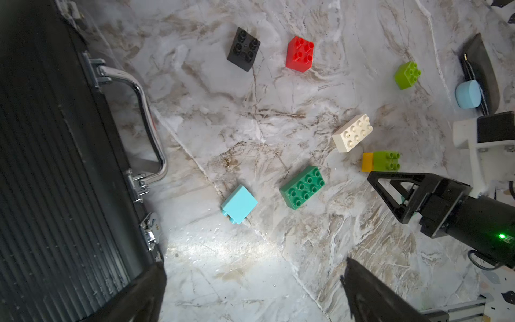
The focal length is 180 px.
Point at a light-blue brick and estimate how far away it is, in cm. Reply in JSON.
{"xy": [240, 205], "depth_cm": 23.7}
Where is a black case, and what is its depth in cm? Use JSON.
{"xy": [55, 167], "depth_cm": 13.5}
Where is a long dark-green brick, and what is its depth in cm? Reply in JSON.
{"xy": [302, 187], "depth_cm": 26.2}
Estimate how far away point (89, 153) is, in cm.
14.2
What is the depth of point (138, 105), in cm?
20.5
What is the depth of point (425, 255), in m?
0.418
